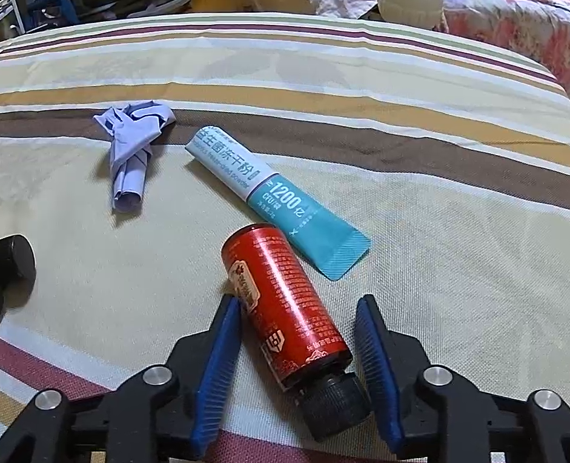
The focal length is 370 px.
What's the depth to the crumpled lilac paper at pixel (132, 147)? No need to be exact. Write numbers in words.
sixteen centimetres

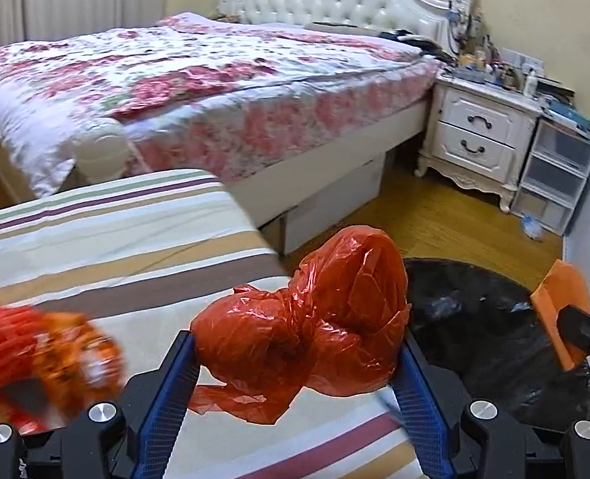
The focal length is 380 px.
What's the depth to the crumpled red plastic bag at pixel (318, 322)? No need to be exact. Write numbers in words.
ten centimetres

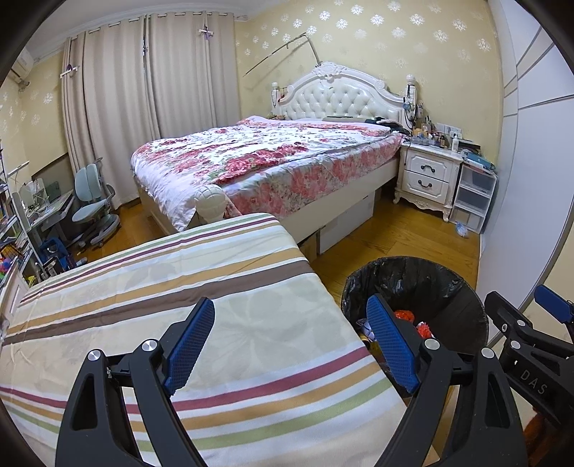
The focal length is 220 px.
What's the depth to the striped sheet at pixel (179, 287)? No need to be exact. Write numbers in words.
twenty-seven centimetres

